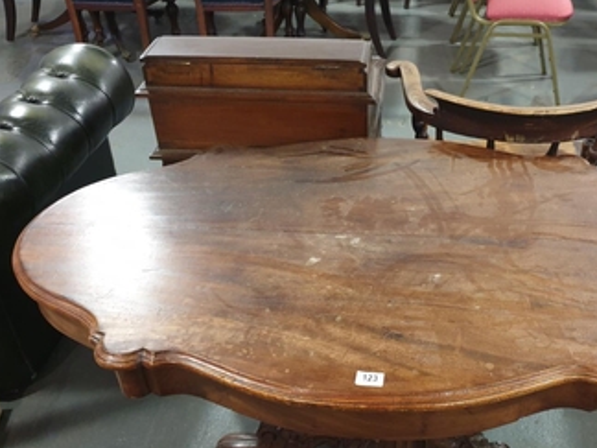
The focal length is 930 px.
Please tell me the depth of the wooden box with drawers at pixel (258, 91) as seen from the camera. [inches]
86.8 in.
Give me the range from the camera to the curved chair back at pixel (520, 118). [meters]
2.025 m.
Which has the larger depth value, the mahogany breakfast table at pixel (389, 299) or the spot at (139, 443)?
The spot at (139, 443).
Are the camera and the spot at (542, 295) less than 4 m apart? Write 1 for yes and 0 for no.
1
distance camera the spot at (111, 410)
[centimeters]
241.1 cm.
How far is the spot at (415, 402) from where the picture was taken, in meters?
1.502 m.
